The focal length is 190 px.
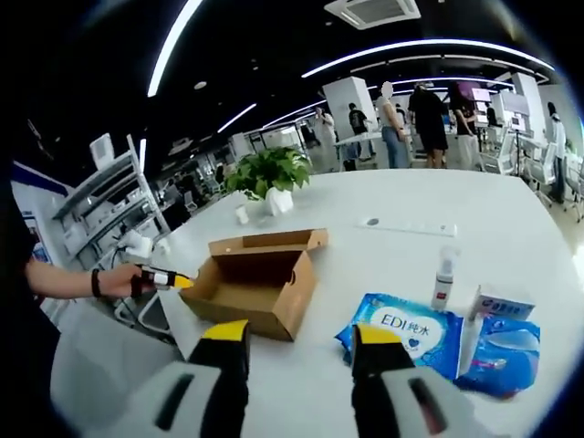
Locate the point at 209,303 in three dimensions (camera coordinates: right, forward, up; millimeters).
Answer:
(-175, 324, -132)

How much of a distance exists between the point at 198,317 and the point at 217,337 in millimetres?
434

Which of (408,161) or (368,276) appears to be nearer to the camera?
(368,276)

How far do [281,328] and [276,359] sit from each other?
6.5 centimetres

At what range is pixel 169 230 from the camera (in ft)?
6.05

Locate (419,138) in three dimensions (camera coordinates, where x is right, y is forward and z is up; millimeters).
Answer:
(1805, 2248, 1467)

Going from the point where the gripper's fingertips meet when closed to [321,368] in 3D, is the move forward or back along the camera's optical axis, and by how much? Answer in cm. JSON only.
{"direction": "forward", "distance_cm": 11.1}

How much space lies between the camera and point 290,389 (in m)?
0.22

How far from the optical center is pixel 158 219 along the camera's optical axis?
179.8cm

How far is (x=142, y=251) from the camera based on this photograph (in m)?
0.32

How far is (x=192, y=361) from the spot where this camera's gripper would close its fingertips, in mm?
90

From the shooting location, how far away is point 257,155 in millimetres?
701

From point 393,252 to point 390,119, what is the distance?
2.52 meters

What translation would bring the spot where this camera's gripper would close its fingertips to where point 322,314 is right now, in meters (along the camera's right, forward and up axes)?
(0.030, 0.207, -0.093)

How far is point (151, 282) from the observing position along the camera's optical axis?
1.042 ft

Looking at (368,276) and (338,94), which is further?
(338,94)

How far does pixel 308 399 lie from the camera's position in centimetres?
19.7

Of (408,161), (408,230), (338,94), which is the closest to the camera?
(408,230)

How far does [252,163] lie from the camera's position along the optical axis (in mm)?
694

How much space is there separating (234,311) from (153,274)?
8.16 inches

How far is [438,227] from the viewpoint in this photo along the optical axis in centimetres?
41.6

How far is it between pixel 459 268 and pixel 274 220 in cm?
69.6

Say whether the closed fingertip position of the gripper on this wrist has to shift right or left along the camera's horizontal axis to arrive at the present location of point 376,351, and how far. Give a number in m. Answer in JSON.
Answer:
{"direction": "right", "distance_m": 0.025}

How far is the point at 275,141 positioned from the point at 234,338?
6.55m

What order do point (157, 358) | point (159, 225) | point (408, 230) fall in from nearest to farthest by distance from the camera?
1. point (157, 358)
2. point (408, 230)
3. point (159, 225)

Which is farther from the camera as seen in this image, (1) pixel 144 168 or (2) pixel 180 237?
(1) pixel 144 168

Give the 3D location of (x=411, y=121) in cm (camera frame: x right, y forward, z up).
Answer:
(162.3, 210.1, 164.6)
